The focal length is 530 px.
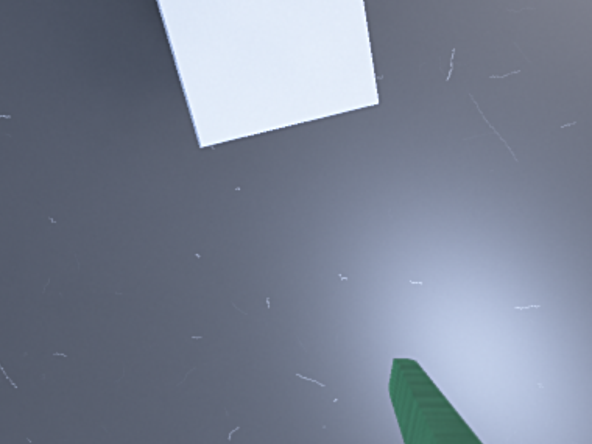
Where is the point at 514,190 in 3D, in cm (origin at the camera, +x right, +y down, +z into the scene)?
(10.6, -1.6, 27.8)

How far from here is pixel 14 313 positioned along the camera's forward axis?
0.281 m

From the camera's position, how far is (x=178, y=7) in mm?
144

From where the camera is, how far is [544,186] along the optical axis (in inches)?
10.95

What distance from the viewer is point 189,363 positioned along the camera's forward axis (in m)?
0.307

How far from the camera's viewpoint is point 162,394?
31.5cm

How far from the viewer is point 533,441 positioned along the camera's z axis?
35.5 cm

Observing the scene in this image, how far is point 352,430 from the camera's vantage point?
13.37 inches

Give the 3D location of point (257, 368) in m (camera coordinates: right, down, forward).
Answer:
(-0.023, 0.085, 0.312)

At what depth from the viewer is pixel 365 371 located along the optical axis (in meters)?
0.320

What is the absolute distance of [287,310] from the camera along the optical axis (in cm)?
29.7

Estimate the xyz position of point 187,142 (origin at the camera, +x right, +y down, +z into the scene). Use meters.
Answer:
(-0.052, -0.038, 0.249)
